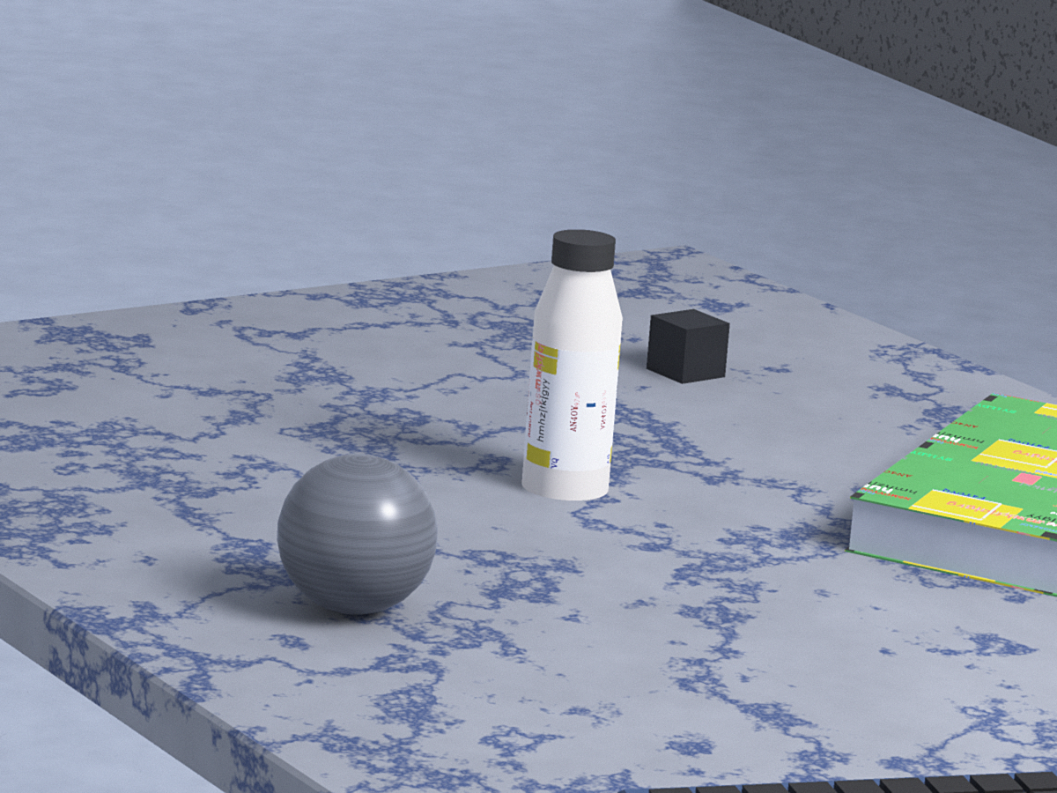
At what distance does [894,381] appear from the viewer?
214.5cm

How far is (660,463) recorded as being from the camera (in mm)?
1977

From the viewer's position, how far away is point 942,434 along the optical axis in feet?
6.442

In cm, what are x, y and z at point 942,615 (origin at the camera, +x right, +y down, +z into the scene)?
(18.7, 9.9, 179.1)

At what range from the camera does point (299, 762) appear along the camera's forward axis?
157.0 centimetres

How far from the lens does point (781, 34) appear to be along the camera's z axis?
6554mm

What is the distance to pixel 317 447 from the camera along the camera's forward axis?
196.2 cm

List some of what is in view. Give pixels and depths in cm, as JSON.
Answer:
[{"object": "bottle", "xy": [573, 371], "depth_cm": 189.1}]

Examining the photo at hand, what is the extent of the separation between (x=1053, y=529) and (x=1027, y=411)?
0.190 m

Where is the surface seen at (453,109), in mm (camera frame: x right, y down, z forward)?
(-111, -423, 5846)

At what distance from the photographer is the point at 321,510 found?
1.702 metres

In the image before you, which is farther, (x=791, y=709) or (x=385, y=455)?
(x=385, y=455)

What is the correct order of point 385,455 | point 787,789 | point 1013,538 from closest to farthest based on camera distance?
1. point 787,789
2. point 1013,538
3. point 385,455

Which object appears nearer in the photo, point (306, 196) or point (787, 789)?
point (787, 789)

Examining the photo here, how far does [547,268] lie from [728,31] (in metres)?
4.274

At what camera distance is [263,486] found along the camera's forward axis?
6.223 ft

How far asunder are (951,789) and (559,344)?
41.5cm

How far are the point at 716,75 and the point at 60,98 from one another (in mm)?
1084
